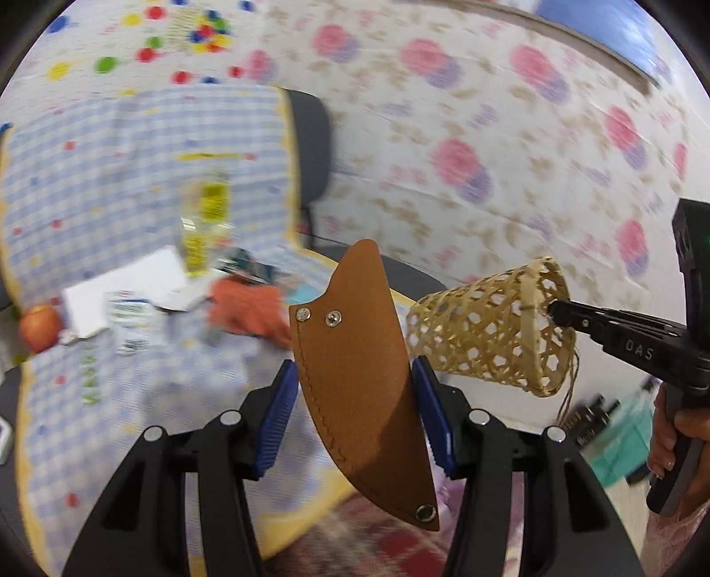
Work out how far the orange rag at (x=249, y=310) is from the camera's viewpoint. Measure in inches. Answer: 11.2 inches
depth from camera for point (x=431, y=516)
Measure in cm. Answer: 7.7 centimeters
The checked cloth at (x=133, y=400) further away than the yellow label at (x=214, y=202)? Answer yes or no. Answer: no
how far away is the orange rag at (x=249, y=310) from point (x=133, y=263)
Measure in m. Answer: 0.247 meters
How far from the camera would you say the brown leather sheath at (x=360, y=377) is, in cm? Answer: 11.5 centimeters
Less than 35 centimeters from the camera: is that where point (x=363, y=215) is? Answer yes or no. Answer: no
